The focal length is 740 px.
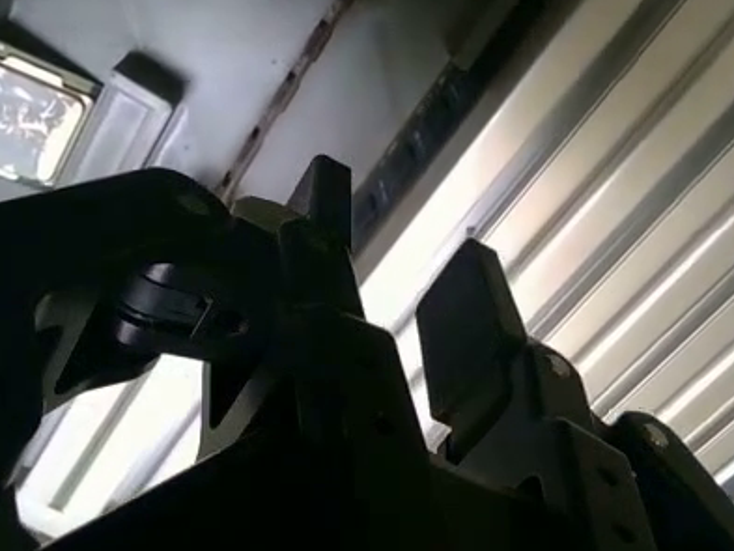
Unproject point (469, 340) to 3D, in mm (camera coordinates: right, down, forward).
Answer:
(18, 12, 131)

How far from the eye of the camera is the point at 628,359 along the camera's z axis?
9.77 inches

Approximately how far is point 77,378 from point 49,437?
199 millimetres

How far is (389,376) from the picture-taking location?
0.292 feet

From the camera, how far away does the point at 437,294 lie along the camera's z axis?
0.495 feet

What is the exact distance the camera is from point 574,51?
19.6 cm

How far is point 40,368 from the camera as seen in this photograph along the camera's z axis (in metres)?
0.073

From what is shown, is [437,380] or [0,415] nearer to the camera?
[0,415]

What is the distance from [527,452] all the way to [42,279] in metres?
0.065

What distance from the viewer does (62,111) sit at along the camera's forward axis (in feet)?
0.625

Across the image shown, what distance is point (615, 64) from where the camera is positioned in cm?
19.8

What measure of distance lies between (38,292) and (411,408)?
43 mm

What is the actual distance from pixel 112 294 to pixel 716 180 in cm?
18.5

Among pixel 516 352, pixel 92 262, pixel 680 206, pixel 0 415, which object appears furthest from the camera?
pixel 680 206

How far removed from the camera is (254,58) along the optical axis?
0.189 m

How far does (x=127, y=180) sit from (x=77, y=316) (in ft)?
0.078

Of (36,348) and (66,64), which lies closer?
(36,348)

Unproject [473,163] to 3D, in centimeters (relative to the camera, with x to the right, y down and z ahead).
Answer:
(3.1, -3.2, 21.2)

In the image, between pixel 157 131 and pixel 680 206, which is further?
pixel 680 206

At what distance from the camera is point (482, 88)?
171mm

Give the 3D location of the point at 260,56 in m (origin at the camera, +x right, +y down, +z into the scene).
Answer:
(-0.027, -0.056, 0.189)

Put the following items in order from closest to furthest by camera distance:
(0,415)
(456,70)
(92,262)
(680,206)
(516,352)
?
1. (0,415)
2. (92,262)
3. (516,352)
4. (456,70)
5. (680,206)
